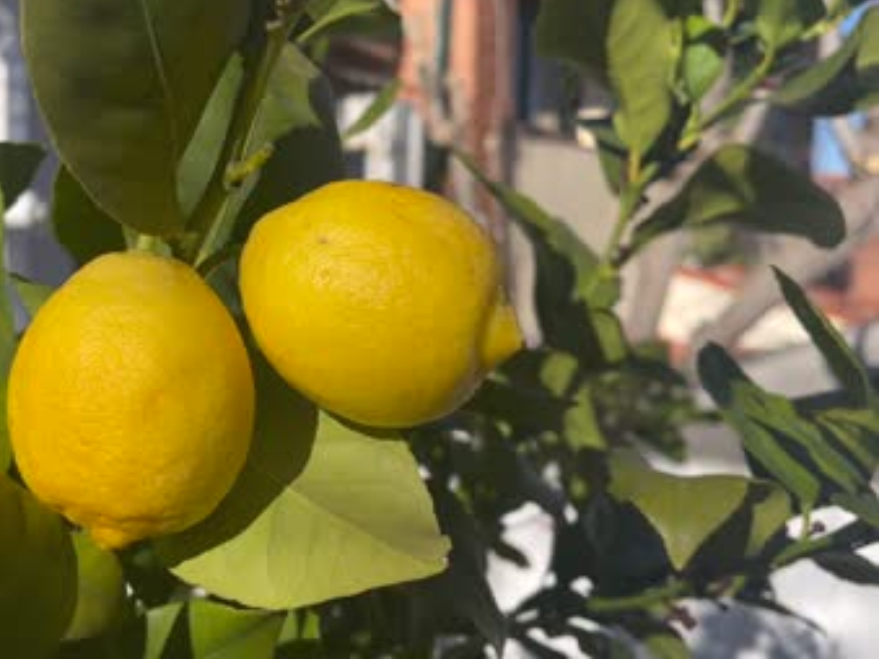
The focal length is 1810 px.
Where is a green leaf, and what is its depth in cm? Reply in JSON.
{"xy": [312, 512], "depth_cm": 46.9}
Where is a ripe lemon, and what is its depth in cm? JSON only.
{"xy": [130, 400], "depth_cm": 43.7}
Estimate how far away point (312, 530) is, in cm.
46.6
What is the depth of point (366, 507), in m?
0.467
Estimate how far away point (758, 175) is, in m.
0.635
